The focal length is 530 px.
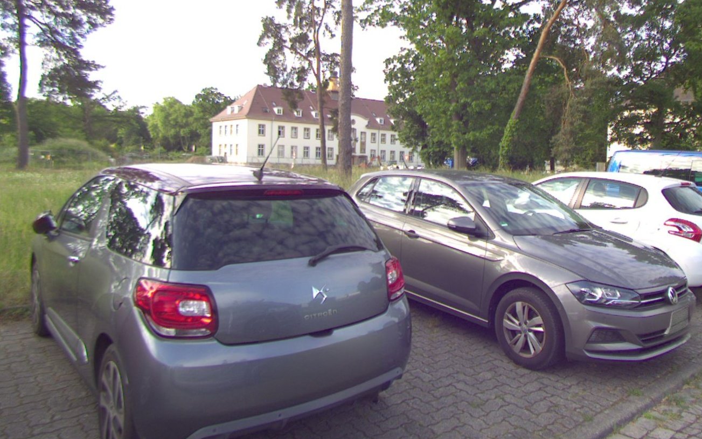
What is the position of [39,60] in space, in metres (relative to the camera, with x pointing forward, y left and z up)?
(41.52, 23.19, 11.55)

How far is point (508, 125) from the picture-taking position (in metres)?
39.2

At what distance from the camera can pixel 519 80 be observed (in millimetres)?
39191

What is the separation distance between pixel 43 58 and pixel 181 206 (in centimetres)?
4621

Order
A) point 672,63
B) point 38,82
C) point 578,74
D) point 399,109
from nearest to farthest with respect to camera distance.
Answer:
point 578,74 → point 38,82 → point 672,63 → point 399,109

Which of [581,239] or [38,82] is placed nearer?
[581,239]

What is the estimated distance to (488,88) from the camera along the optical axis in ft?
128

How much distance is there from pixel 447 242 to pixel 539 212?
101 centimetres

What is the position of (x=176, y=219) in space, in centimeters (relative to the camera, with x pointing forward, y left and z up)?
(272, 84, 0)

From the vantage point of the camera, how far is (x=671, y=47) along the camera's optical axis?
148 feet

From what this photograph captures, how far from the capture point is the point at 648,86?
4038 centimetres

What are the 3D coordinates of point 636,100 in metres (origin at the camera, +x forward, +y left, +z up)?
(45.88, -25.94, 10.32)

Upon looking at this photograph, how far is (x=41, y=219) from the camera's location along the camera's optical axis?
13.1ft

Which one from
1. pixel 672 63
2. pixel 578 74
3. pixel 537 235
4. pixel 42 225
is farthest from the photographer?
pixel 672 63

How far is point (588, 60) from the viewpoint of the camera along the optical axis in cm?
3721

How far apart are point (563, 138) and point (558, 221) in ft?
116

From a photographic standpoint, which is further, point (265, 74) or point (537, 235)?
point (265, 74)

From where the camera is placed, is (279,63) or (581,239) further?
(279,63)

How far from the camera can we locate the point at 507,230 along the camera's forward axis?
4.46m

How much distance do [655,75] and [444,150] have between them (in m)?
28.1

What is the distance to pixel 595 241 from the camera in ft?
13.9

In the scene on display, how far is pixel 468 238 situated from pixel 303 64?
5105cm

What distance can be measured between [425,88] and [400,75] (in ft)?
83.8
